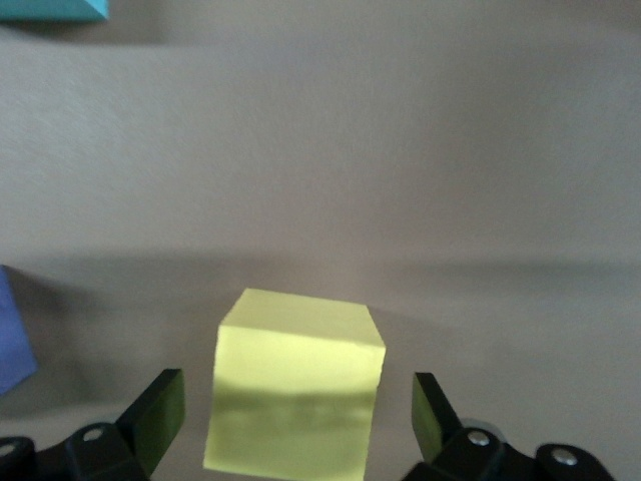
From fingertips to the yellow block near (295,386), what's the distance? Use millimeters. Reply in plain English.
The yellow block near (295,386) sits 17 mm from the gripper's fingertips.
